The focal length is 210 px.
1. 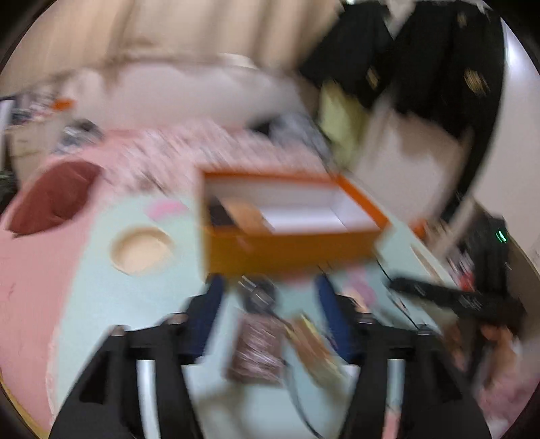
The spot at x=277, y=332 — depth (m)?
0.148 m
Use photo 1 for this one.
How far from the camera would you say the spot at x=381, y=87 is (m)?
0.658 m
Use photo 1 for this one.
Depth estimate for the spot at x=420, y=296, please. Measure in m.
0.147 m
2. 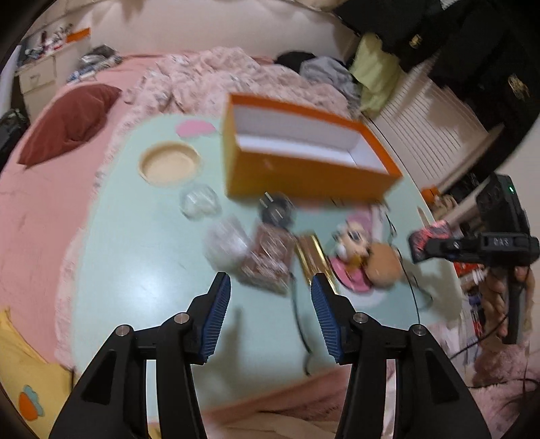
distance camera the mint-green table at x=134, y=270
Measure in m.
0.152 m
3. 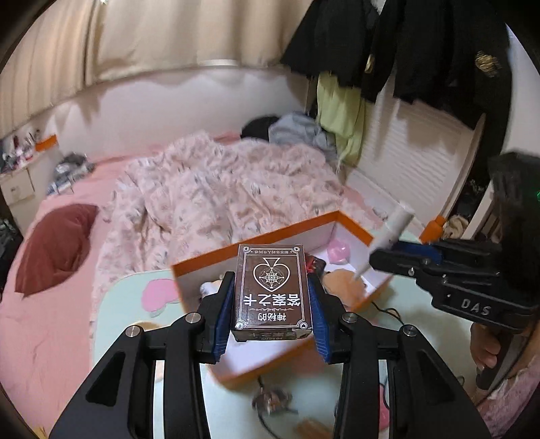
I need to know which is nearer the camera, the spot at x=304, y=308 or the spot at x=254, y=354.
the spot at x=304, y=308
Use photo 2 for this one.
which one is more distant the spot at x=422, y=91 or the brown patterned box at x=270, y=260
the spot at x=422, y=91
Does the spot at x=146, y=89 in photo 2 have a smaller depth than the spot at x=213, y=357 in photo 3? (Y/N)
N
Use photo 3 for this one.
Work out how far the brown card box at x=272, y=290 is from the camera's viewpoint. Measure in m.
0.105 m
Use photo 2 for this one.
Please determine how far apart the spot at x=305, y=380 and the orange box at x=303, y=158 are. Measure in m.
0.207 m
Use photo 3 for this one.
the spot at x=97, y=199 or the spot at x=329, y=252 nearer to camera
the spot at x=329, y=252
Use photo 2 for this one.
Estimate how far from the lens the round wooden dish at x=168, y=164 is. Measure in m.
0.234 m
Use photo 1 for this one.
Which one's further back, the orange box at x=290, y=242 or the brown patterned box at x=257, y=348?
the orange box
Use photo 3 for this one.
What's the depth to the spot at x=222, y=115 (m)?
1.200 m
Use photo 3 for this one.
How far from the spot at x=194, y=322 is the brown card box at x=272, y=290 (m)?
0.046 m
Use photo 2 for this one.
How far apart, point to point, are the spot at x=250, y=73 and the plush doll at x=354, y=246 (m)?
0.993 m
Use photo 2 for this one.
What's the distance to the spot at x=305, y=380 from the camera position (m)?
0.144 m
